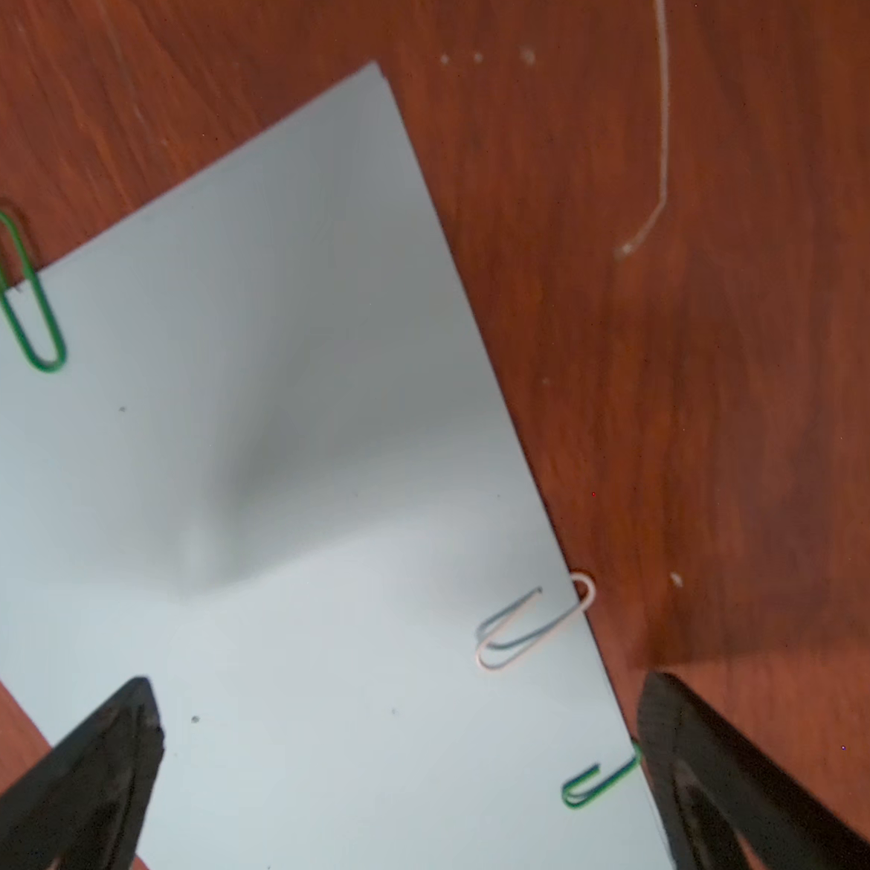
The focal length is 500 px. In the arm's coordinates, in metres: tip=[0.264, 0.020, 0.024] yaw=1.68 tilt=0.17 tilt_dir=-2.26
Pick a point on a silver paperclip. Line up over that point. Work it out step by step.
Silver paperclip: pixel (533, 623)
Going straight down, the gripper lands at: (416, 642)
Error right in the picture ≈ 0.025 m
Error up in the picture ≈ 0.007 m
Picture right, in the arm's axes = (cos(yaw), sin(yaw)) = (cos(1.68), sin(1.68)) = (-0.109, 0.994)
Picture up, in the arm's axes = (-sin(yaw), cos(yaw)) = (-0.994, -0.109)
Move = error right × picture right + error up × picture up = 0.025 × (-0.109, 0.994) + 0.007 × (-0.994, -0.109) = (-0.010, 0.024) m
New position = tip + move = (0.264, 0.020) + (-0.010, 0.024) = (0.254, 0.044) m
Distance to move = √((-0.010)² + 0.024²) = 0.026 m
Lined up already (within 0.02 m)? 0.026 ≥ 0.02, so no
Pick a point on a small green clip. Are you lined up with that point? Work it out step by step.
Small green clip: pixel (600, 781)
Going straight down, the gripper lands at: (416, 642)
Error right in the picture ≈ 0.044 m
Error up in the picture ≈ -0.033 m
Picture right, in the arm's axes = (cos(yaw), sin(yaw)) = (cos(1.68), sin(1.68)) = (-0.109, 0.994)
Picture up, in the arm's axes = (-sin(yaw), cos(yaw)) = (-0.994, -0.109)
Move = error right × picture right + error up × picture up = 0.044 × (-0.109, 0.994) + (-0.033) × (-0.994, -0.109) = (0.028, 0.047) m
New position = tip + move = (0.264, 0.020) + (0.028, 0.047) = (0.292, 0.067) m
Distance to move = √(0.028² + 0.047²) = 0.055 m
Lined up (within 0.02 m)? 0.055 ≥ 0.02, so no
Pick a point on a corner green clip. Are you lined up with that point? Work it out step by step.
Corner green clip: pixel (23, 293)
Going straight down, the gripper lands at: (416, 642)
Error right in the picture ≈ -0.076 m
Error up in the picture ≈ 0.069 m
Picture right, in the arm's axes = (cos(yaw), sin(yaw)) = (cos(1.68), sin(1.68)) = (-0.109, 0.994)
Picture up, in the arm's axes = (-sin(yaw), cos(yaw)) = (-0.994, -0.109)
Move = error right × picture right + error up × picture up = -0.076 × (-0.109, 0.994) + 0.069 × (-0.994, -0.109) = (-0.060, -0.083) m
New position = tip + move = (0.264, 0.020) + (-0.060, -0.083) = (0.204, -0.063) m
Distance to move = √((-0.060)² + (-0.083)²) = 0.102 m
Lined up (within 0.02 m)? 0.102 ≥ 0.02, so no
